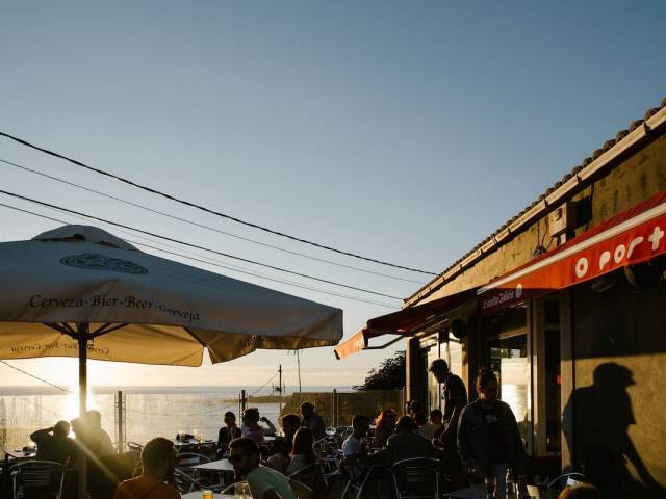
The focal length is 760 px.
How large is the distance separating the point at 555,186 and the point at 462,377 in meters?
5.53

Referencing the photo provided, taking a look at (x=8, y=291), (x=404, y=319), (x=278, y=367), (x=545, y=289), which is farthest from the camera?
(x=278, y=367)

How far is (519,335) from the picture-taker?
10.6m

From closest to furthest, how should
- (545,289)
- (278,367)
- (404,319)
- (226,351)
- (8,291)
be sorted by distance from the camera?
(8,291), (545,289), (226,351), (404,319), (278,367)

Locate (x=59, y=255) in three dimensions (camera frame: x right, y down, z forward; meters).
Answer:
(-1.81, 0.04, 5.10)

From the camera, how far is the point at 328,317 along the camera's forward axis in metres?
5.56

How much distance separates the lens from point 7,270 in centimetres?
463

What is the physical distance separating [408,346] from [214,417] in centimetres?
3828

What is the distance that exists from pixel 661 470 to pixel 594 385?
53.4 inches

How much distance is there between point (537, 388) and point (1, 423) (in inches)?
799

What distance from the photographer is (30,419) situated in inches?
1143

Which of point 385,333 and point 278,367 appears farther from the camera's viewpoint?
point 278,367

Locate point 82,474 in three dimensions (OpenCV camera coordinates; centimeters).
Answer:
(-193, 174, 592)

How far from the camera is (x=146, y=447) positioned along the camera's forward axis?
15.8 feet

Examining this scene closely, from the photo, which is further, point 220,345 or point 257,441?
point 257,441

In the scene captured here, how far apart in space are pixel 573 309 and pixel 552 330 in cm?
168

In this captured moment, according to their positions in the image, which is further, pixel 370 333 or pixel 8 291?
pixel 370 333

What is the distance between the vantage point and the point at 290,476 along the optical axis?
6709 millimetres

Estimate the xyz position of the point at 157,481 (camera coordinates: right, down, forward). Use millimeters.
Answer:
(-1082, 1437, 4728)

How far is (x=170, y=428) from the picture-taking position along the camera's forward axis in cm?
3734

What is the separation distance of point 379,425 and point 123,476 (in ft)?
12.9

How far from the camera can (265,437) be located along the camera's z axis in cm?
1310

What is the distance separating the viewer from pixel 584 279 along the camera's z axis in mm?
5578
